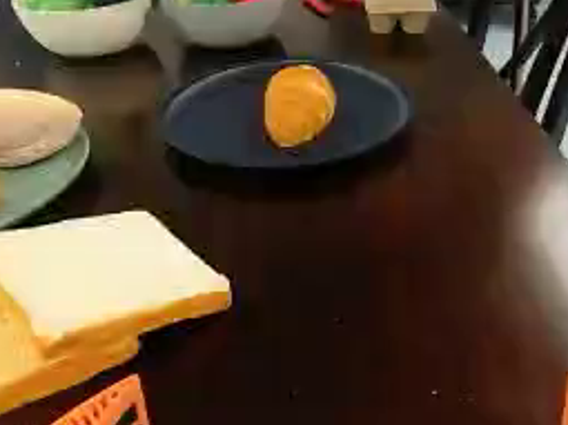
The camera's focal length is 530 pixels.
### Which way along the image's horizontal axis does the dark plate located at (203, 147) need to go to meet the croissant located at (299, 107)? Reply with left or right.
right

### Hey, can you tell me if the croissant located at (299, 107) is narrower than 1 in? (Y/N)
N

